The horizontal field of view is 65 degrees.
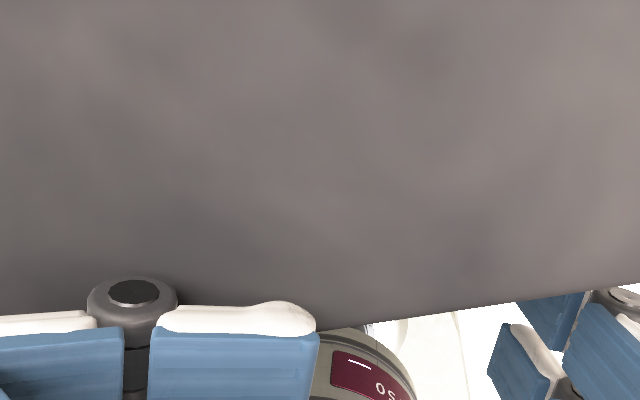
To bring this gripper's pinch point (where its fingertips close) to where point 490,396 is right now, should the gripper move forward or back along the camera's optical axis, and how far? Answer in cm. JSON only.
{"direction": "forward", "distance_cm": 61.7}

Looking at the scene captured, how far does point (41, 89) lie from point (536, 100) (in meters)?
0.086

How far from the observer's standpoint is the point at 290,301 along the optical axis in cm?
9.5

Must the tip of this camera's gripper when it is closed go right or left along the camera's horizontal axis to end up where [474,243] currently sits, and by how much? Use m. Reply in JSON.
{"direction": "right", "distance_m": 0.020}

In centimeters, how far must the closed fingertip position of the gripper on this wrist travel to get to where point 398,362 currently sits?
74.8

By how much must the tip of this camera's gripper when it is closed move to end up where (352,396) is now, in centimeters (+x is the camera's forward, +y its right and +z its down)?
(52.6, 3.6, 23.6)

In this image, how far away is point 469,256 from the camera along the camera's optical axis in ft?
0.296

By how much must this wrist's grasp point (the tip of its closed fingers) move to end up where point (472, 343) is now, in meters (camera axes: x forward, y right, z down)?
(0.597, 0.220, 0.185)

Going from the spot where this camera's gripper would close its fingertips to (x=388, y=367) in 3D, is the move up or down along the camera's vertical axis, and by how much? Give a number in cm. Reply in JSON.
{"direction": "down", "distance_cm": 23.6}

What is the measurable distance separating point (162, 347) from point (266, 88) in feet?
0.151

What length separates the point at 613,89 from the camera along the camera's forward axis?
0.266 feet

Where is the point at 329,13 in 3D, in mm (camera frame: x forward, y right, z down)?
(82, 2, -31)

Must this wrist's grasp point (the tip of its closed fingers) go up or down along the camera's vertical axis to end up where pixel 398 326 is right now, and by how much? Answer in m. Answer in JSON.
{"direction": "down", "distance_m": 0.263}

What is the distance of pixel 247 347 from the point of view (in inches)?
3.25

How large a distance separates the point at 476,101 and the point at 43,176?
79 millimetres

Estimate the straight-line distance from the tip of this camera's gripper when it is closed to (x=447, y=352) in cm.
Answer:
155.8

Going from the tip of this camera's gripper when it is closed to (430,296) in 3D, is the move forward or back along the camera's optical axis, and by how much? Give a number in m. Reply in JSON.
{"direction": "back", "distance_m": 0.054}

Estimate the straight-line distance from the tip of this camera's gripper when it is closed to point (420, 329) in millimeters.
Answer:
1505

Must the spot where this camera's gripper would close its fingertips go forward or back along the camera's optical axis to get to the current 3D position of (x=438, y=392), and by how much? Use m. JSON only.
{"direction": "forward", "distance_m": 1.475}

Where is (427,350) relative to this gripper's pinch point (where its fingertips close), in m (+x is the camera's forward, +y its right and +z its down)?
(1.440, 0.335, 0.450)
